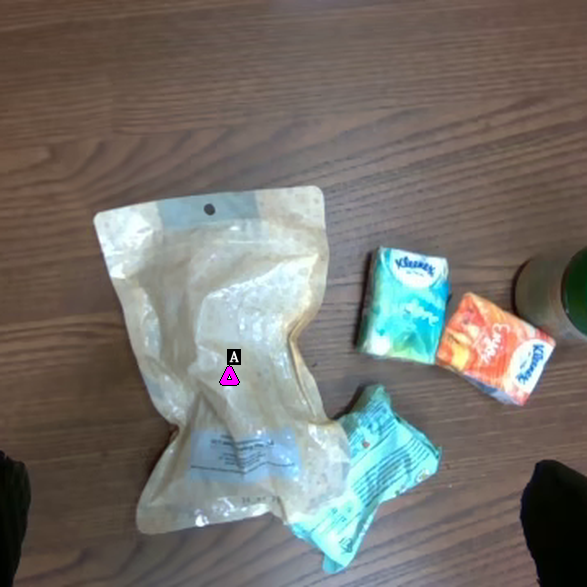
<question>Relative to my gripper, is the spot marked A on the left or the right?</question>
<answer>left</answer>
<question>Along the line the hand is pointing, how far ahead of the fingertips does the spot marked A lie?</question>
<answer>0.204 meters</answer>
